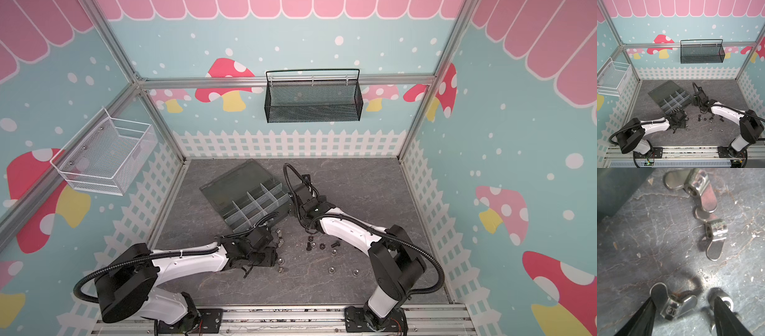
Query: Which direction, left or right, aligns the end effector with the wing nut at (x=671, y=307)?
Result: For the wing nut at (x=671, y=307), it's left.
